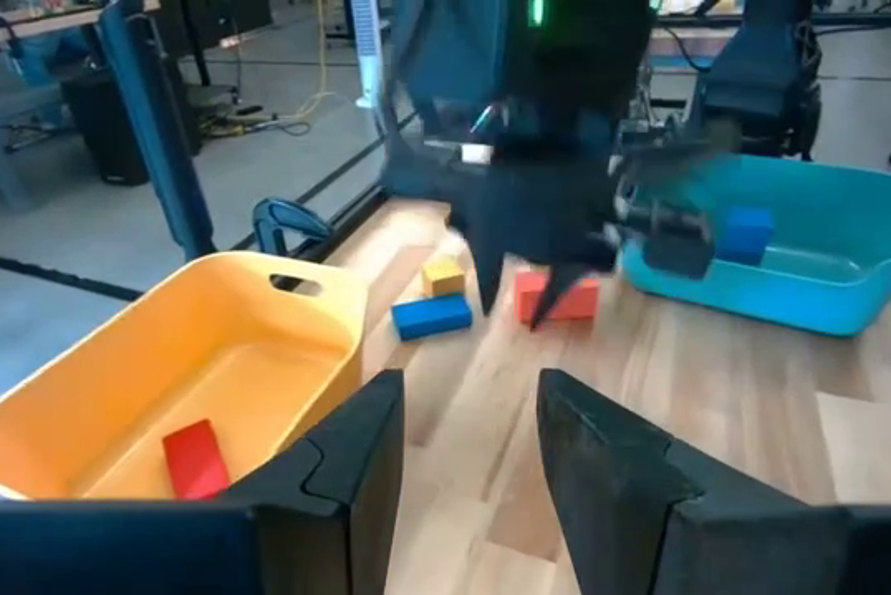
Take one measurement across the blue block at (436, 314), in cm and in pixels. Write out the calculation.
True size: about 6.0 cm
Edges: (394, 324), (468, 307)
Apparent size = sqrt((468 - 394)^2 + (324 - 307)^2) = 76 px
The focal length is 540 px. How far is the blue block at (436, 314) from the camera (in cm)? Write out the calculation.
Depth = focal length * true size / apparent size = 540 * 6.0 / 76 = 42.6 cm
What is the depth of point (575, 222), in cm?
22.8
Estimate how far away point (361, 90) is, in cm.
429.9
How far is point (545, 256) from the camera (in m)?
0.244
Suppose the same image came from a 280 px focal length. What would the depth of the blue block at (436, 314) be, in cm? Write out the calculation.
Depth = focal length * true size / apparent size = 280 * 6.0 / 76 = 22.1 cm
